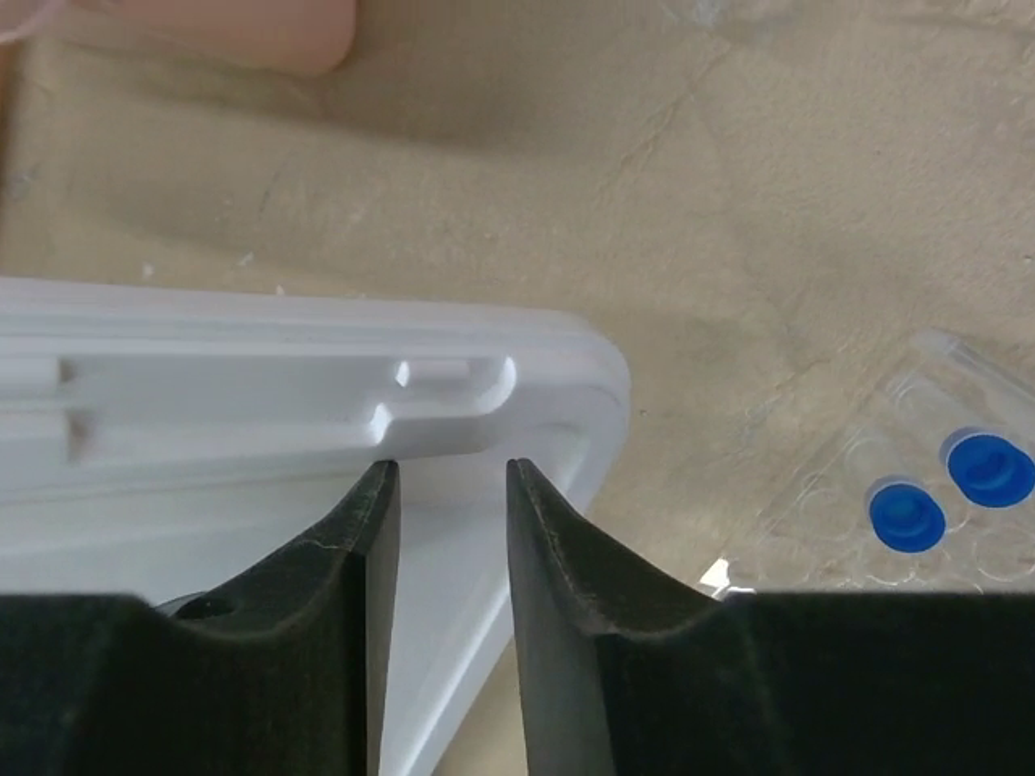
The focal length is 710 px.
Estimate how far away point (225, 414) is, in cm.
12.2
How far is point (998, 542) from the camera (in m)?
0.209
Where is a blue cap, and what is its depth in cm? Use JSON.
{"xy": [906, 510], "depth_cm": 14.4}
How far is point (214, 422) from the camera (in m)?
0.122
